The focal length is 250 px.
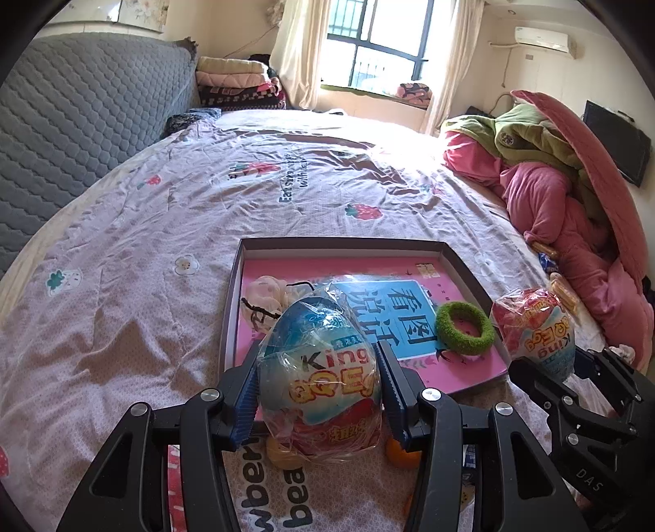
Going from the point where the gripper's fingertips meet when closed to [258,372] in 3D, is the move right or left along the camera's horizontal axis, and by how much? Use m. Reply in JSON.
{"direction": "left", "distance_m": 0.026}

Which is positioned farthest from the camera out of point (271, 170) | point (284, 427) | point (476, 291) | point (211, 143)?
point (211, 143)

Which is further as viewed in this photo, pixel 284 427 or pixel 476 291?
pixel 476 291

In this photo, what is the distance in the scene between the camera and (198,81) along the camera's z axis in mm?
1150

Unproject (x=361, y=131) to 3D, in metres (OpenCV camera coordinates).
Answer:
(0.172, -0.675, 0.997)

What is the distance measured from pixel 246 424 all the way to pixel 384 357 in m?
0.061

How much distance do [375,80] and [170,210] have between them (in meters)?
3.521

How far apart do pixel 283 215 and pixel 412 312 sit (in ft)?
0.853

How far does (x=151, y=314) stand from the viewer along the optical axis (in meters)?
0.226

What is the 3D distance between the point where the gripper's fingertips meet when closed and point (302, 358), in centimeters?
4.7

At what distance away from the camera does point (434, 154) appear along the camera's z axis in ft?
2.773

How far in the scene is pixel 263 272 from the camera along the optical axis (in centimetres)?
30.6

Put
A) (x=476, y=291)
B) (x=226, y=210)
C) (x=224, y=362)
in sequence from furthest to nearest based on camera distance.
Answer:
1. (x=226, y=210)
2. (x=476, y=291)
3. (x=224, y=362)

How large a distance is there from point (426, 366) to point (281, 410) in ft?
0.637

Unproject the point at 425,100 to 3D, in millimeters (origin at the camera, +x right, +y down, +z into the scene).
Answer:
(1191, -2097, 2218)

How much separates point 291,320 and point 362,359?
32 mm

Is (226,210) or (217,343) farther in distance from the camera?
(226,210)

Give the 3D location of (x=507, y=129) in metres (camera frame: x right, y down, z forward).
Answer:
(0.644, -0.532, 0.588)

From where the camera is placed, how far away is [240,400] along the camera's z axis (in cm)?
7.6

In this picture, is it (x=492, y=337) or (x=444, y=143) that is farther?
(x=444, y=143)

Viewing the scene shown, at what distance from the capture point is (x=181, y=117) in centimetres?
89.1

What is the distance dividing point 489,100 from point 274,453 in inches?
151.75

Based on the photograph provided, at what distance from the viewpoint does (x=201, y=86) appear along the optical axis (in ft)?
3.898

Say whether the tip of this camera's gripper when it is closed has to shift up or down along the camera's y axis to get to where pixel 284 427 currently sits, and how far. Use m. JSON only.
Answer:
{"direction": "down", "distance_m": 0.018}

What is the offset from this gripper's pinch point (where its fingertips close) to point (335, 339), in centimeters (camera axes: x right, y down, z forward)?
(0.5, -1.3, -4.0)

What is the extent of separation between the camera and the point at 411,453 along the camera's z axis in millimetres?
148

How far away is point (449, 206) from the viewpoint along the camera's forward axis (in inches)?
20.53
